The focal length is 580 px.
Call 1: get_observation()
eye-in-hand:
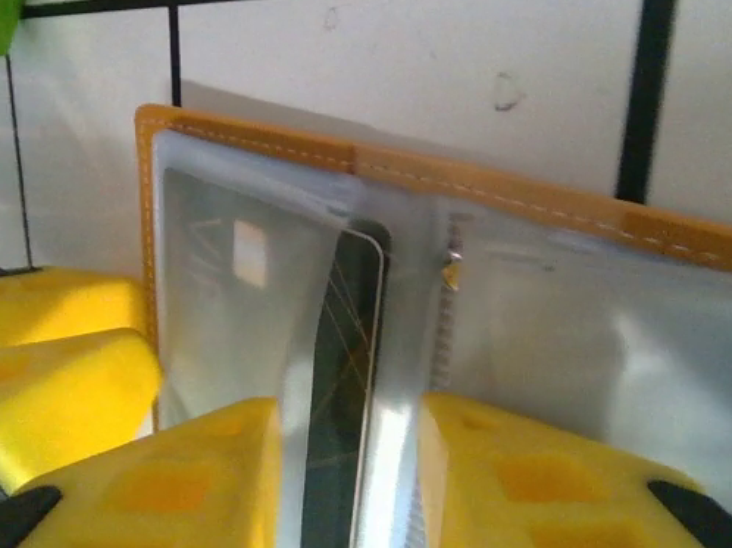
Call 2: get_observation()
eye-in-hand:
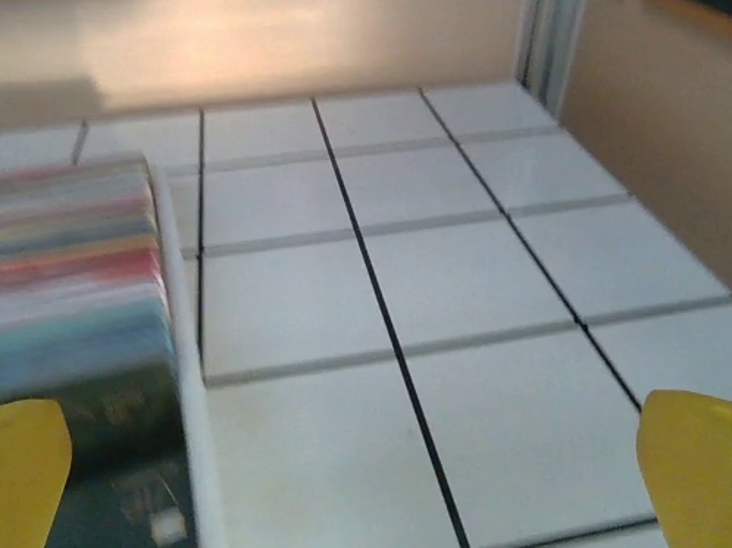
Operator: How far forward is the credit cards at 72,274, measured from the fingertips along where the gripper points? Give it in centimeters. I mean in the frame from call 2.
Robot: That'd be 15.5 centimeters.
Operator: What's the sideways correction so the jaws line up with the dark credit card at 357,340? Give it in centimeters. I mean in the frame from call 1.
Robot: Close to 0.2 centimeters right.
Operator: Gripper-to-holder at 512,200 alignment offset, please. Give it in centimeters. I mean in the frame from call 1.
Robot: It needs 2.3 centimeters right and 3.7 centimeters up.
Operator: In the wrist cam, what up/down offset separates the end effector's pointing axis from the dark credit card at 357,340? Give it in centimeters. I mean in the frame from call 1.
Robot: That's 0.7 centimeters up, gripper frame.
